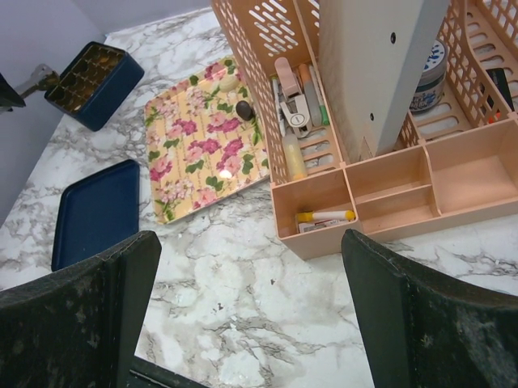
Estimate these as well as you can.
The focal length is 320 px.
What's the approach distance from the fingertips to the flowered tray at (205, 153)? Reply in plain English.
Along where the gripper points, the separation between its tips and the flowered tray at (205, 153) is 32.1 centimeters.
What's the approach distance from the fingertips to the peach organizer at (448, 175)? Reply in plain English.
Along where the gripper points, the separation between its tips and the peach organizer at (448, 175) is 16.4 centimeters.
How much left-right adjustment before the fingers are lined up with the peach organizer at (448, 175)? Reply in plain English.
Measured sideways from the fingers, the position of the peach organizer at (448, 175) is 21.8 centimeters to the right.
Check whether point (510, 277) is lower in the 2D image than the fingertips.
Yes.
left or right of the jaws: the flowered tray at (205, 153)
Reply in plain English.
The flowered tray at (205, 153) lies to the gripper's left.
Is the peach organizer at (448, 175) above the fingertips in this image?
Yes.
